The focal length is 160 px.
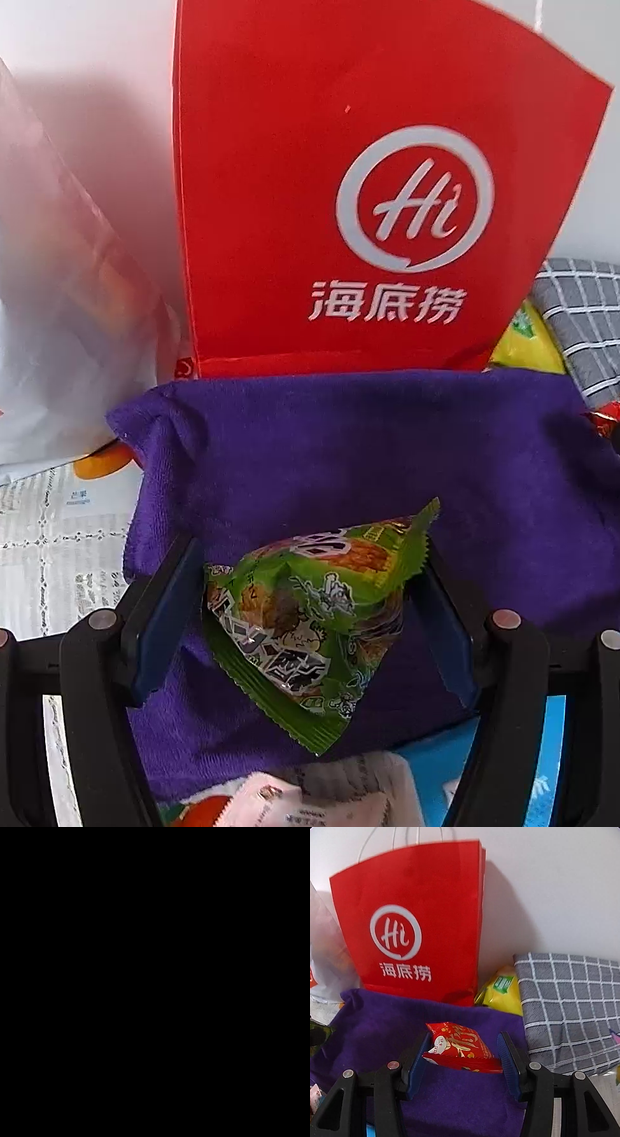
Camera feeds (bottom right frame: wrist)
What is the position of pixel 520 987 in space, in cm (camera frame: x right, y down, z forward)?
(9.3, 0.9, 25.3)

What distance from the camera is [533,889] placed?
0.234m

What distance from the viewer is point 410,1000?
0.867 feet

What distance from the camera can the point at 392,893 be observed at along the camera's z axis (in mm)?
160

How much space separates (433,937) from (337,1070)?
0.267 m

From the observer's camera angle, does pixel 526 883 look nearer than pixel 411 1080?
No

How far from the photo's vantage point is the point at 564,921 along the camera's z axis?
25.8cm

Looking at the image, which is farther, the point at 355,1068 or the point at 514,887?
the point at 514,887

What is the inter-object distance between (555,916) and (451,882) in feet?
0.720

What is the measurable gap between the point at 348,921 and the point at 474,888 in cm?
19.4

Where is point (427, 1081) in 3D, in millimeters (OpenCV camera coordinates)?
(-53, 137, 185)

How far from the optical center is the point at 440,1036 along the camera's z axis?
99mm

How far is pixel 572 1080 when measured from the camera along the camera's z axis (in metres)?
0.054

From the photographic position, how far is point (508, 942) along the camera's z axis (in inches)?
12.06

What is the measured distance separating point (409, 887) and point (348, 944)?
6.03 inches

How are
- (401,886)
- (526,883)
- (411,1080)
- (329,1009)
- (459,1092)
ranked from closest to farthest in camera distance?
(411,1080) → (401,886) → (459,1092) → (526,883) → (329,1009)

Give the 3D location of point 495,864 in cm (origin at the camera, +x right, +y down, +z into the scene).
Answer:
(5.2, -20.4, 21.6)

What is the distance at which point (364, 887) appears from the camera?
15.2 cm

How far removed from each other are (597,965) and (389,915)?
0.396 meters

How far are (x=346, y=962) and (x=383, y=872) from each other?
8.27 inches

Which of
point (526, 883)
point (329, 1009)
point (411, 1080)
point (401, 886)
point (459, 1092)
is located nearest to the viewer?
point (411, 1080)

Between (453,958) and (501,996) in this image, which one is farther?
(501,996)

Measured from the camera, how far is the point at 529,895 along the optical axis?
243mm
